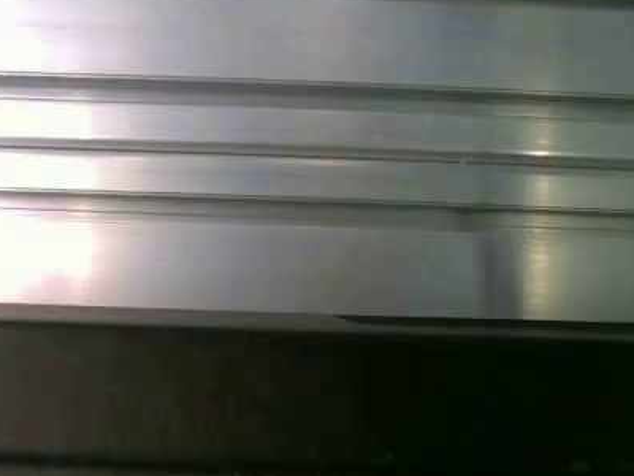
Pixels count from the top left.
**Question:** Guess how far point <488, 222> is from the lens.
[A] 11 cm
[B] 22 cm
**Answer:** B

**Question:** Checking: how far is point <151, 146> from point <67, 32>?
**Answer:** 5 cm

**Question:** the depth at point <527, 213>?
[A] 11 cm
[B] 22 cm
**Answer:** B

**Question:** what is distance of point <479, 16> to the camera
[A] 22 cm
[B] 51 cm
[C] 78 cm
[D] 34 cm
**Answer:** A

